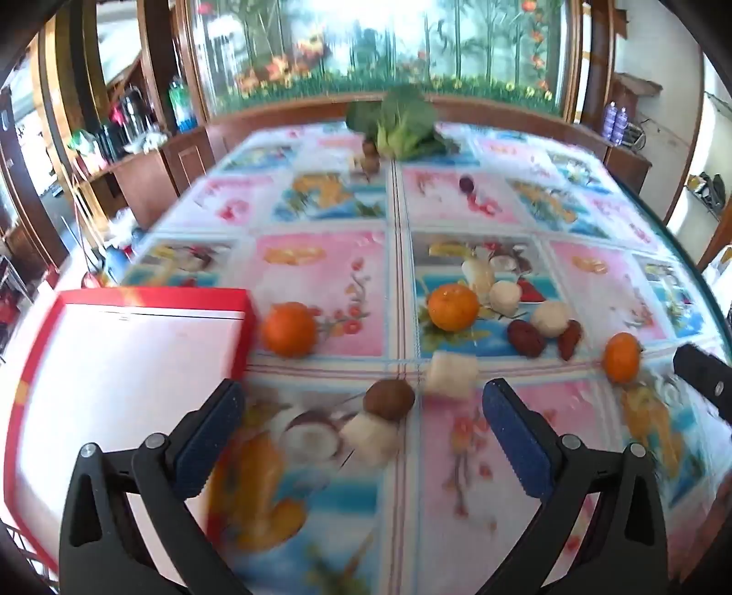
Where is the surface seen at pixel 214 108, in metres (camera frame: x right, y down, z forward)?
(-0.717, -0.934, 0.979)

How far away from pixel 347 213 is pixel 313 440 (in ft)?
0.702

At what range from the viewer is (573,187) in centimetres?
33.0

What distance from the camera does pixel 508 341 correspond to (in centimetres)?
16.9

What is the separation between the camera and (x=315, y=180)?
1.087ft

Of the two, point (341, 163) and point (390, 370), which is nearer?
point (390, 370)

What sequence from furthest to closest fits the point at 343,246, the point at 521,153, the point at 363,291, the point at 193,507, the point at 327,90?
1. the point at 327,90
2. the point at 521,153
3. the point at 343,246
4. the point at 363,291
5. the point at 193,507

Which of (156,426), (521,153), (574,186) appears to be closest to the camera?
(156,426)

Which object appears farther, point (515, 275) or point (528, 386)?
point (515, 275)

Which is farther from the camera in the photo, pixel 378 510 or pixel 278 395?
pixel 278 395

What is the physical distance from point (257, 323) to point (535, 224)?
28.5 centimetres

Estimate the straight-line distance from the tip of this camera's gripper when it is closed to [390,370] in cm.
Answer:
3.7

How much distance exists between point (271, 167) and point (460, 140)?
32.2 cm

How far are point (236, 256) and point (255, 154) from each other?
28.7 cm

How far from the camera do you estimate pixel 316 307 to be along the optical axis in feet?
0.645

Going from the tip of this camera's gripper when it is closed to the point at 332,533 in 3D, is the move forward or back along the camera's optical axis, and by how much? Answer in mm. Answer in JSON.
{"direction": "back", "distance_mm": 28}

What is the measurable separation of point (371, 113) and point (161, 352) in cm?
37.1

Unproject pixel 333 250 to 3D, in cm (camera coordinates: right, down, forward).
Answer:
(-2.5, -4.4, 23.6)

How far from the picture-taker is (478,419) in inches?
5.42

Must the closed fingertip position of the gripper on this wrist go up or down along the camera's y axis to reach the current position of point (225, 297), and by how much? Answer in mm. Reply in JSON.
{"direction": "up", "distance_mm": 37}

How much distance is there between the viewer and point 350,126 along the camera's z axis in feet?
1.173

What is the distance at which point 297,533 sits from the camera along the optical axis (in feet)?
0.332

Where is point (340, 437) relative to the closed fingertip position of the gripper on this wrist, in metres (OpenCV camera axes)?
(-0.012, 0.037, 0.007)

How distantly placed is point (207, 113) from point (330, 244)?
1.337 m

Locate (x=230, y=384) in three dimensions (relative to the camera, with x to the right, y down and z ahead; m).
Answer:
(-0.049, 0.031, 0.093)

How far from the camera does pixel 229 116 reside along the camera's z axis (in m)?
0.983

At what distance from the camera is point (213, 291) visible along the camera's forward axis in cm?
16.9
